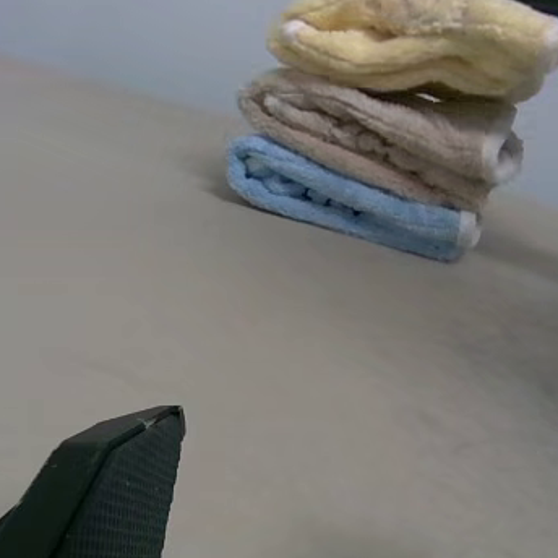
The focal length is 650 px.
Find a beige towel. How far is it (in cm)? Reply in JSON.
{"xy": [380, 137], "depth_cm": 34.1}
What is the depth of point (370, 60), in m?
0.32
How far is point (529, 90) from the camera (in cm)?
31.4
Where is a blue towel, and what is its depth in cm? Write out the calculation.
Position in the image: (338, 198)
Edge pixels: (227, 159), (468, 249)
Span in the image = sqrt((468 - 227)**2 + (249 - 159)**2) = 257 px
Real span ~ 14.6 cm
Depth = focal length * real span / span in the image = 650 * 14.6 / 257 = 36.9 cm
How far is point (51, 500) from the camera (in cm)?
6.9
